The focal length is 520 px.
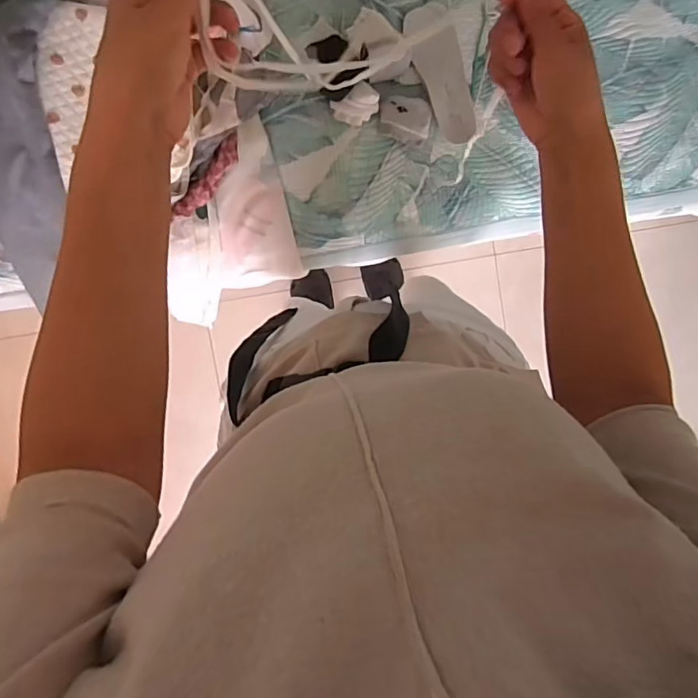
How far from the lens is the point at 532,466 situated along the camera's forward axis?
245 millimetres

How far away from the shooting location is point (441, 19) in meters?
0.829

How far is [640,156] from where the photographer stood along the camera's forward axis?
3.009 ft

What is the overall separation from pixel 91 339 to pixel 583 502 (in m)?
0.271

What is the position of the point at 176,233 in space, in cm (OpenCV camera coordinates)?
(-28.6, -20.1, 87.5)

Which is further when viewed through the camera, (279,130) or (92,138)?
(279,130)

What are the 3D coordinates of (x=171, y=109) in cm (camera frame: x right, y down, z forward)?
(-10.4, -14.2, 29.4)

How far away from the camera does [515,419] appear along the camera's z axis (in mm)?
255

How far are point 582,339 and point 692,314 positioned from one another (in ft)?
4.230

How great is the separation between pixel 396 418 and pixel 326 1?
85.5 centimetres

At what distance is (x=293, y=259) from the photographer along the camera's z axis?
0.954 metres

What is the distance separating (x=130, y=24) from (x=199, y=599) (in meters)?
0.277

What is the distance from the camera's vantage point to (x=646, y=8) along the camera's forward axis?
2.777ft

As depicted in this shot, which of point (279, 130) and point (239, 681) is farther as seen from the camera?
point (279, 130)

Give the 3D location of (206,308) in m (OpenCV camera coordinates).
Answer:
(-0.271, -0.088, 1.027)

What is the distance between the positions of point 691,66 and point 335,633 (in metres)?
1.132

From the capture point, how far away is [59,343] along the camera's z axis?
0.314 meters

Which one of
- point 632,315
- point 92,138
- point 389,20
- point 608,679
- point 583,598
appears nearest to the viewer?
point 608,679

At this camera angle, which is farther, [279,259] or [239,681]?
[279,259]

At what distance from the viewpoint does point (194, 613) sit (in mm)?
216

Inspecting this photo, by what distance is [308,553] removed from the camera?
0.226 m

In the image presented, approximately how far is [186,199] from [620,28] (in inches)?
33.68

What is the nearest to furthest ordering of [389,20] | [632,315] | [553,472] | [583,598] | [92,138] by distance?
[583,598]
[553,472]
[92,138]
[632,315]
[389,20]
